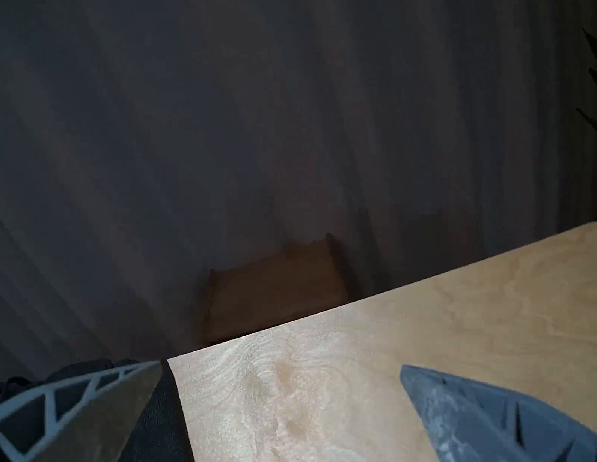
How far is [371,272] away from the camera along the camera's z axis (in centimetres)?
109.7

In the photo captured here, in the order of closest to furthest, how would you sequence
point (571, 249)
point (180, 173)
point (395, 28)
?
point (571, 249)
point (395, 28)
point (180, 173)

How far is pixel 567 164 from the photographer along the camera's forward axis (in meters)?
0.926

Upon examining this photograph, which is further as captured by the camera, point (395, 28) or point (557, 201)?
point (557, 201)

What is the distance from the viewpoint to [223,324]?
0.896 metres

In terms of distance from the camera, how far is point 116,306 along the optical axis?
109.1cm

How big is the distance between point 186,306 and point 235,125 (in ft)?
1.947

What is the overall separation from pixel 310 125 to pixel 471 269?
2.093 feet

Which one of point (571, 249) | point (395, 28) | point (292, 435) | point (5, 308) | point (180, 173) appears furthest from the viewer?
point (5, 308)

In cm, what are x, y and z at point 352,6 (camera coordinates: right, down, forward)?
(11.2, -45.9, 73.6)

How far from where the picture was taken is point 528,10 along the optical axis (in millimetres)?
738

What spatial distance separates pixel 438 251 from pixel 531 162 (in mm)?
337

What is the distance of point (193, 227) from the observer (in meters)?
1.002

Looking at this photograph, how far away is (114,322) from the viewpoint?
3.669 feet

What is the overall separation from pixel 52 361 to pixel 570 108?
5.726ft

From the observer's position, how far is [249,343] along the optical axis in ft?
1.052

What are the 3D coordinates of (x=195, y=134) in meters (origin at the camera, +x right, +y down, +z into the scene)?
(-0.247, -0.235, 0.876)

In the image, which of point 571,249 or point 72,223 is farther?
point 72,223

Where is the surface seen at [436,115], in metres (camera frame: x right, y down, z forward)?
(0.323, -0.272, 0.856)

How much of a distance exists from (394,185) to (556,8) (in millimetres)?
554

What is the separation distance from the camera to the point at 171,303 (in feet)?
3.666

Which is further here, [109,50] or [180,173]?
[180,173]

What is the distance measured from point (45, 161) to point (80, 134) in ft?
0.411
